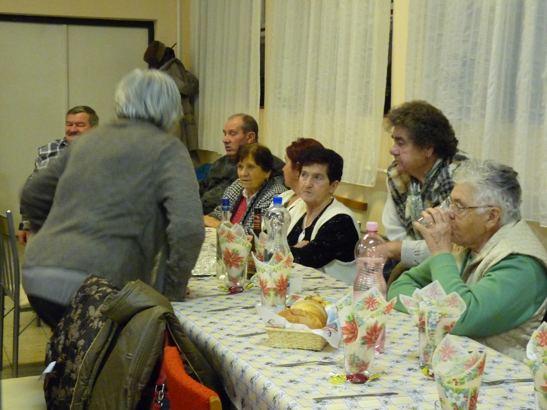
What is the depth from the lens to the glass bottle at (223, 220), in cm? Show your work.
Edges: (225, 198), (217, 278)
Actual size across the view: about 29.1 cm
Size in the image = sqrt((225 - 217)^2 + (278 - 198)^2) = 80 px
Focal length: about 960 px
Depth = focal length * actual size / size in the image = 960 * 29.1 / 80 = 349.2 cm
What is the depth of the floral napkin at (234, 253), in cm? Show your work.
Edges: (230, 223), (240, 291)
Actual size across the view: about 24.3 cm
Size in the image = sqrt((240 - 230)^2 + (291 - 223)^2) = 69 px
Depth = focal length * actual size / size in the image = 960 * 24.3 / 69 = 338.1 cm
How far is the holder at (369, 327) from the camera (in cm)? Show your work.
Edges: (363, 293), (371, 374)
Actual size across the view: about 19.5 cm
Size in the image = sqrt((371 - 363)^2 + (374 - 293)^2) = 81 px
Depth = focal length * actual size / size in the image = 960 * 19.5 / 81 = 231.1 cm
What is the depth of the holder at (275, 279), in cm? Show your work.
Edges: (272, 256), (272, 306)
Actual size across the view: about 15.7 cm
Size in the image = 306 - 256 = 50 px
Depth = focal length * actual size / size in the image = 960 * 15.7 / 50 = 301.4 cm
